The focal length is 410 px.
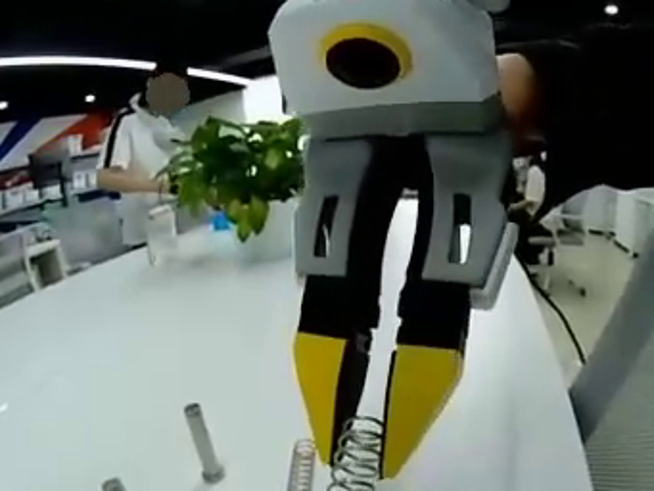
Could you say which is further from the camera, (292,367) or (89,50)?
(89,50)

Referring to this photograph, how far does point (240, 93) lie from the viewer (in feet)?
18.914

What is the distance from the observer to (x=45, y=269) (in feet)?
8.312

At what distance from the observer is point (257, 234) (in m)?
0.829

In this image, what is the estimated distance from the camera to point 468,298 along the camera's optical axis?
0.128 meters

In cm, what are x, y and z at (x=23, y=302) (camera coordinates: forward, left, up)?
(85.4, 80.6, -9.4)

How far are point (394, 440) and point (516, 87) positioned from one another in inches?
7.16

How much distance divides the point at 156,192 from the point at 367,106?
143.5 centimetres

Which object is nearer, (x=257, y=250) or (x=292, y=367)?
(x=292, y=367)

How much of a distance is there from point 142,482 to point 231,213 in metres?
0.607

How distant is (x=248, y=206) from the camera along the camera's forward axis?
797mm

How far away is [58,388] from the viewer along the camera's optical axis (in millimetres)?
378

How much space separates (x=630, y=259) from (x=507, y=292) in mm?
4103

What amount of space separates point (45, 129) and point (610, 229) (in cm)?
739.7

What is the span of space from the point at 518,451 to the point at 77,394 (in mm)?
433

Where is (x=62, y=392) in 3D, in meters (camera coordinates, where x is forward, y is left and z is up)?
(0.371, 0.308, -0.147)

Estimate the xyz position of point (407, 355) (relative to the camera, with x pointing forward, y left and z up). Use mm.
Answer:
(125, -26, -35)

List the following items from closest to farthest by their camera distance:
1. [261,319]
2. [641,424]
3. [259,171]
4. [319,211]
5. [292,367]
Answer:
[319,211]
[641,424]
[292,367]
[261,319]
[259,171]

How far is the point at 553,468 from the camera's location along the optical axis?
0.205 metres

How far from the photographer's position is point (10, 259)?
7.477ft

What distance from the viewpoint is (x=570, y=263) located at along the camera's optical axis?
11.175ft

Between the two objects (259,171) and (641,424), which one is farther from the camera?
(259,171)

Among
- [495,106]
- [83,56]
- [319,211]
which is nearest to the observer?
[495,106]
